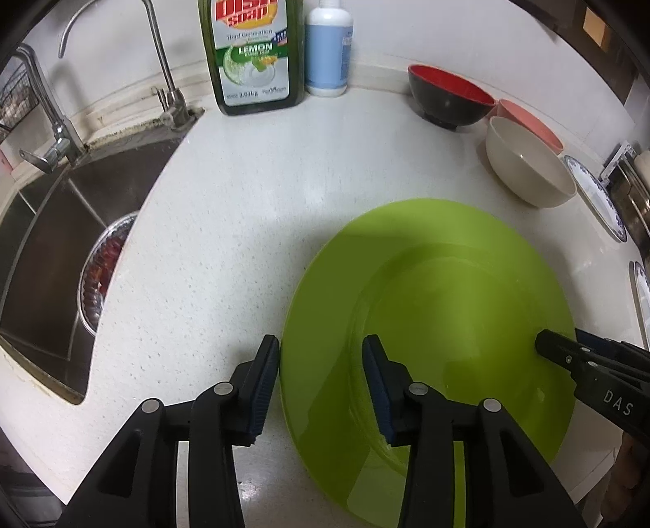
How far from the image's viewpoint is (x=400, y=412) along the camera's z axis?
0.07 m

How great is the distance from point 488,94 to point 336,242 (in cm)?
31.7

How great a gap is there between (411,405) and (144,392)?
14.8 cm

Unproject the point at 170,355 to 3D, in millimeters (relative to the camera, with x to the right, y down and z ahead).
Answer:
(-93, 54, 124)

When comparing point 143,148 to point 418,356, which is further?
point 143,148

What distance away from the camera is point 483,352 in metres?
0.13

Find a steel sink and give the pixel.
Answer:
[56,228]

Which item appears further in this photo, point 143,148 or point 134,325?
point 143,148

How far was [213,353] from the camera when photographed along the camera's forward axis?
127 mm

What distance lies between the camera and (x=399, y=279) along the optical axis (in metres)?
0.15

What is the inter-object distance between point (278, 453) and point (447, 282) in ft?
0.46

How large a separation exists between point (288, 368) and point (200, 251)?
0.347 feet

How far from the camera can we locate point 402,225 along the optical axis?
0.15m

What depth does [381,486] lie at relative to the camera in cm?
8.0

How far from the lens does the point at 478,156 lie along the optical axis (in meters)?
0.24

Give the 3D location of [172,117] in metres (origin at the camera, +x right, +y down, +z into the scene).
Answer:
(-0.194, -0.193, 0.243)

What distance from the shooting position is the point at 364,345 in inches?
4.22
